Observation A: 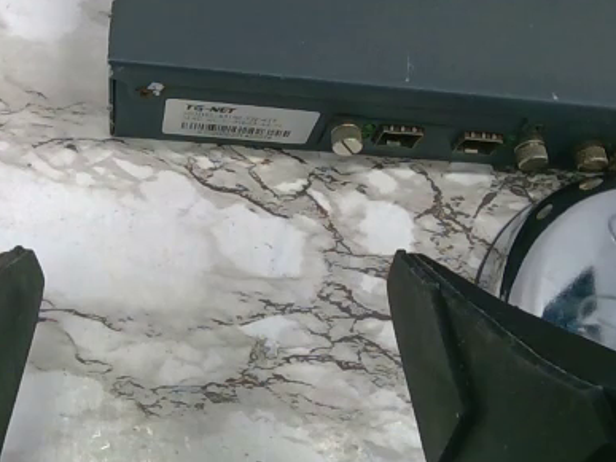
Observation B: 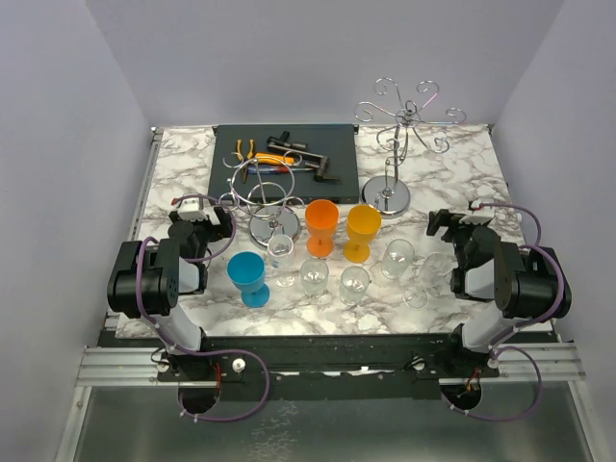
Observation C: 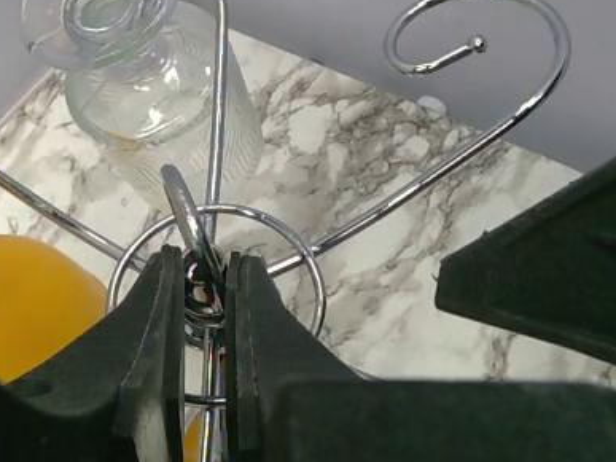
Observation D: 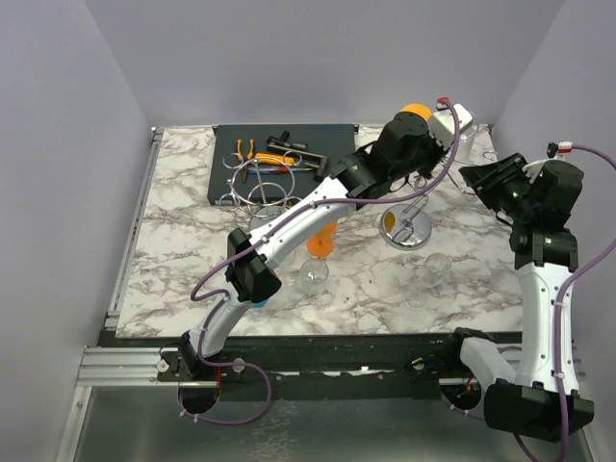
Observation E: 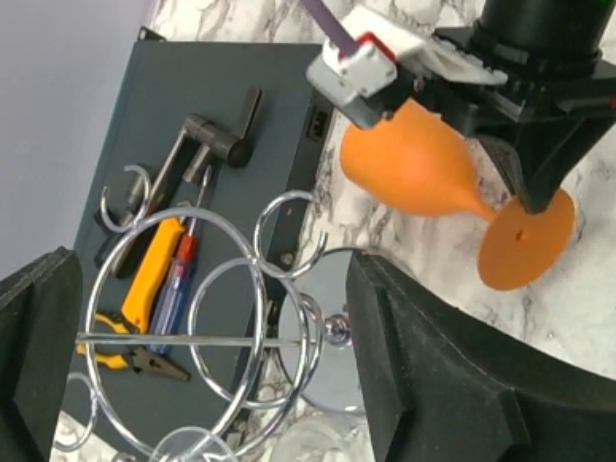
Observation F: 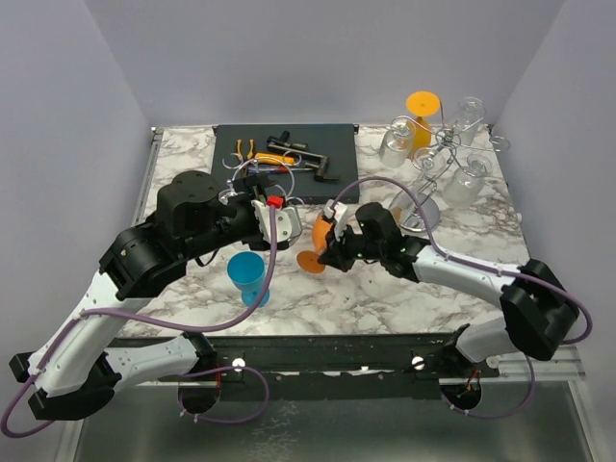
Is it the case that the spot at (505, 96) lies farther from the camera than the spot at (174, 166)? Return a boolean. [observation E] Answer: False
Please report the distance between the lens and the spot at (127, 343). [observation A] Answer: Approximately 18.2 cm
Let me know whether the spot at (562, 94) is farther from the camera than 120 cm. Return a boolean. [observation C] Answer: False
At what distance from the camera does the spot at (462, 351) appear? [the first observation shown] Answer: Approximately 11.2 cm
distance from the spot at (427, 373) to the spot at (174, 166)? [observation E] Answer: Approximately 57.0 cm
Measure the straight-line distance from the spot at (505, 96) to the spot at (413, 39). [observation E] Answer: Approximately 5.5 cm
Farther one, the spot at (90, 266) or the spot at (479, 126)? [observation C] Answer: The spot at (479, 126)
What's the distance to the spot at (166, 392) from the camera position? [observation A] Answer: Approximately 17.9 cm
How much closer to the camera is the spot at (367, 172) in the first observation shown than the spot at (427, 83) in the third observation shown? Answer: 38.1 cm
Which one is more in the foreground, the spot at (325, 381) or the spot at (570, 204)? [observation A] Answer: The spot at (325, 381)
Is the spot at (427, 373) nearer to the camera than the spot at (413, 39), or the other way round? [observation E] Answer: The spot at (427, 373)
